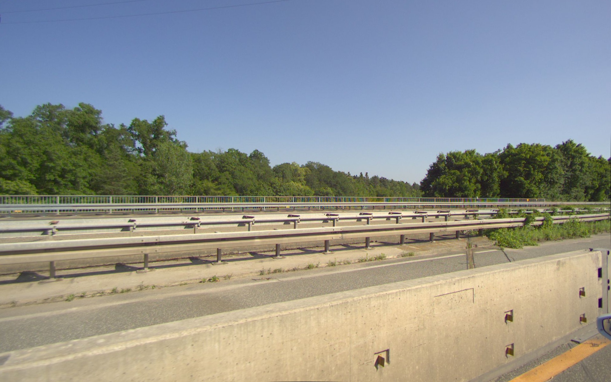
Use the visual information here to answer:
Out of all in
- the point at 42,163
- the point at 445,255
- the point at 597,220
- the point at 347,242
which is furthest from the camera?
the point at 42,163

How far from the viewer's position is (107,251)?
16.8ft

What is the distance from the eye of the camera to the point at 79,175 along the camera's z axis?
134 ft

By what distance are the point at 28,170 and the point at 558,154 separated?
248 feet

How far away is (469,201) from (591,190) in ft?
147

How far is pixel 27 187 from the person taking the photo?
119 ft

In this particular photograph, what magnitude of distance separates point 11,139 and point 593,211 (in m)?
54.9

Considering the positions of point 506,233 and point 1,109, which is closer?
point 506,233

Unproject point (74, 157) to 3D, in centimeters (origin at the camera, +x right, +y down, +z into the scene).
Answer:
(-3028, -445, 4065)

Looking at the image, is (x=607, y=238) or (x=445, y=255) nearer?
(x=445, y=255)

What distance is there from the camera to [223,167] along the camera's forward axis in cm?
7559

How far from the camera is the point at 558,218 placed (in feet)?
45.6

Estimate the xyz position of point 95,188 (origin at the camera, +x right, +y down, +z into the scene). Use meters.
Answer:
(-32.77, -0.73, 48.32)

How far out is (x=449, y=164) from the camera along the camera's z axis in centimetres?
4797

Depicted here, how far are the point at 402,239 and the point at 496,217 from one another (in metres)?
4.28

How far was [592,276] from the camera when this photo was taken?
379cm

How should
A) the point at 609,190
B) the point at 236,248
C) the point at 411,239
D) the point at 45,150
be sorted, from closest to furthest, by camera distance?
the point at 236,248 → the point at 411,239 → the point at 45,150 → the point at 609,190

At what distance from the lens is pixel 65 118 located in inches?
2010

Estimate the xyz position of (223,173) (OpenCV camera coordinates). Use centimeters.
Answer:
(-1938, -432, 7189)

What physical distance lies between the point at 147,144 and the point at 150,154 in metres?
2.05

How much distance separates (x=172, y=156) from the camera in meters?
54.7

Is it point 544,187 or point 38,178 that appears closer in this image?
point 38,178

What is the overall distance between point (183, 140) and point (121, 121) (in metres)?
13.0
